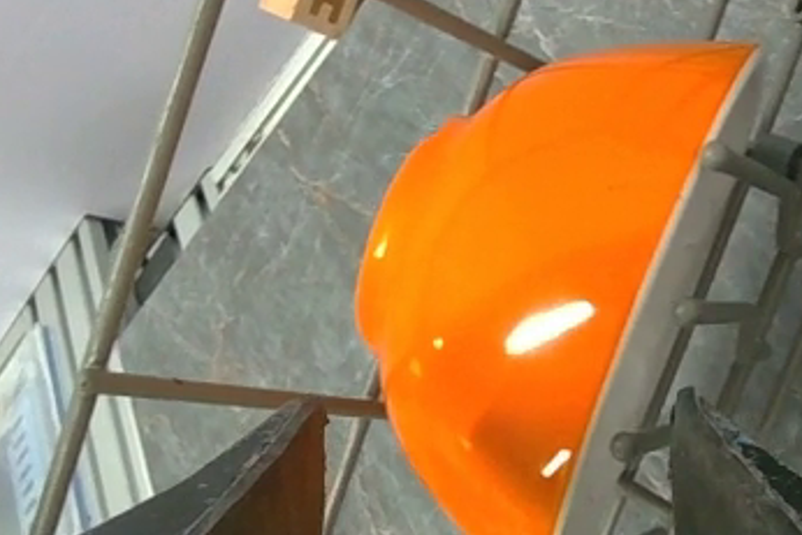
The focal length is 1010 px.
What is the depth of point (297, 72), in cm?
48.3
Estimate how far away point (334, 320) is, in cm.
40.4
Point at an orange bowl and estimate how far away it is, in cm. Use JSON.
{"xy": [536, 193], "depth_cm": 16.7}
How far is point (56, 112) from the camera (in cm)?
50.7
